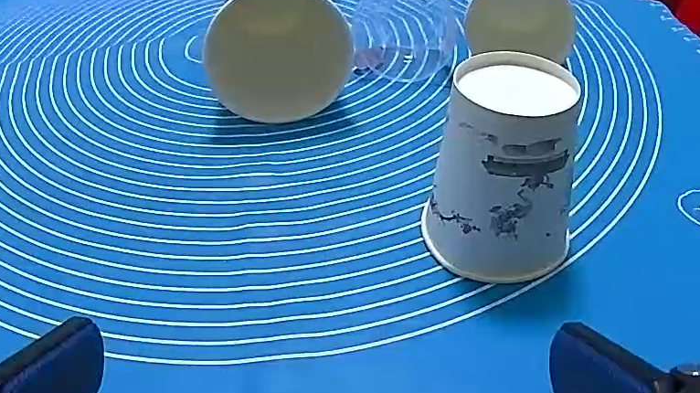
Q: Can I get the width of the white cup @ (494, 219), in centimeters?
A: 5.5
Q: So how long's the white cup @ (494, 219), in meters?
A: 0.095
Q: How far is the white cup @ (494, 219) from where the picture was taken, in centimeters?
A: 26.3
